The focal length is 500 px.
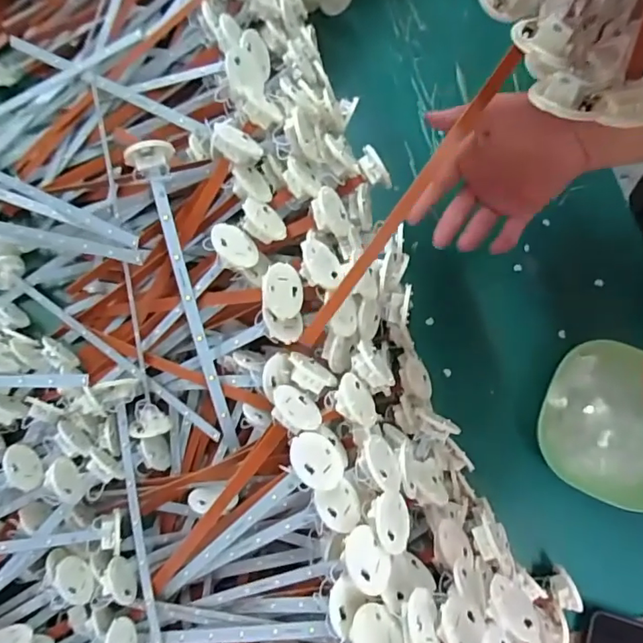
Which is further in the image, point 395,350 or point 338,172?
point 395,350

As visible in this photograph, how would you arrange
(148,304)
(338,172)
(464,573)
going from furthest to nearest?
(148,304), (338,172), (464,573)

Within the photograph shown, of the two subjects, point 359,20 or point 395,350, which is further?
point 359,20

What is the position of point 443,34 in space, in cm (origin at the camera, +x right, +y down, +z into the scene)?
(13.8, -32.5, 57.0)

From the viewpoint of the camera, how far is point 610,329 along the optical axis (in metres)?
0.518

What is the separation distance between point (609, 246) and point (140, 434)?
1.632 ft

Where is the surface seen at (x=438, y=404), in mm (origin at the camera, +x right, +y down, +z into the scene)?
(115, 81, 493)

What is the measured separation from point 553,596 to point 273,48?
0.546 meters

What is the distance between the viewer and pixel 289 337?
37.0cm

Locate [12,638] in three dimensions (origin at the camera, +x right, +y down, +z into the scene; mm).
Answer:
(-246, 252, 401)

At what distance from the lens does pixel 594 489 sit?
468mm

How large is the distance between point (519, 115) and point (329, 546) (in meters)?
0.353

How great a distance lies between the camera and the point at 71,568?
16.72 inches

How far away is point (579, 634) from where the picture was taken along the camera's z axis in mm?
459

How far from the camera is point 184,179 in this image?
1.353 ft

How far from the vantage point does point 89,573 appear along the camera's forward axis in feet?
1.444

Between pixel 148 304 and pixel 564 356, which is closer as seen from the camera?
pixel 148 304

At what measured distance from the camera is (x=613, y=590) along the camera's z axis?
0.474 m

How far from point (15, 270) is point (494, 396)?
499 mm

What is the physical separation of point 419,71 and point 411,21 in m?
0.062

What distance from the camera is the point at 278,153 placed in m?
0.383

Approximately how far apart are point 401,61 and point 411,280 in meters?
0.256

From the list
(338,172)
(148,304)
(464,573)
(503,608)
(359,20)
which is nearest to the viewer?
(503,608)
